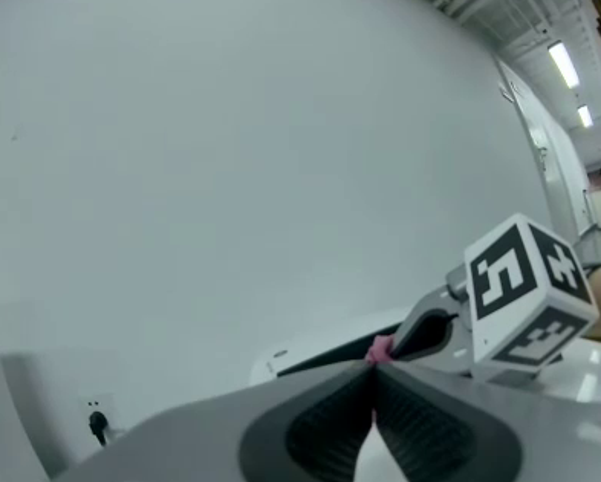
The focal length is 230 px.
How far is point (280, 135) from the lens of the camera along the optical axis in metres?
0.57

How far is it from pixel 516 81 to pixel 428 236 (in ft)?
8.80

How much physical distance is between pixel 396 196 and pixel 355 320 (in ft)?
1.29

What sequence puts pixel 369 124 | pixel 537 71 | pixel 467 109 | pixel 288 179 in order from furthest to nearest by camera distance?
pixel 537 71, pixel 467 109, pixel 369 124, pixel 288 179

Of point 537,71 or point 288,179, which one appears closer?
point 288,179

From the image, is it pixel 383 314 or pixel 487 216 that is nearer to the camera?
pixel 383 314

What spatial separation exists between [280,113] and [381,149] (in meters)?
0.32

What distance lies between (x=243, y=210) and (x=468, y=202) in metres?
0.82

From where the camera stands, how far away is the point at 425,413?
6.0 cm

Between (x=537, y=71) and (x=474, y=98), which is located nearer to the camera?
(x=474, y=98)

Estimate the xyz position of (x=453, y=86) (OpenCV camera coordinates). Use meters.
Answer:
(0.758, -0.855, 0.916)

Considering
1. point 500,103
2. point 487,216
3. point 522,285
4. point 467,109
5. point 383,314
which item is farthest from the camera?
point 500,103

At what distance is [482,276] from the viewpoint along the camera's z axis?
0.12m

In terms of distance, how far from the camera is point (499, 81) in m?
1.26

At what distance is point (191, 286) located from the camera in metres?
0.46

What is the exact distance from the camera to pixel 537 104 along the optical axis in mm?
1666

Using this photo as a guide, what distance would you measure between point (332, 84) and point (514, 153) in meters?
1.34

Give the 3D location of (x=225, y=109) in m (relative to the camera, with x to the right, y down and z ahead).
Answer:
(-0.200, -0.323, 0.550)

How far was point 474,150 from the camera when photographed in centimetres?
84.8

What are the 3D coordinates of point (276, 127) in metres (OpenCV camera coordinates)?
(-0.072, -0.287, 0.573)

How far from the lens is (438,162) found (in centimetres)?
73.3

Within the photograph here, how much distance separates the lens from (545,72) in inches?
63.73

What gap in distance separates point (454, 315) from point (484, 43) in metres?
2.88
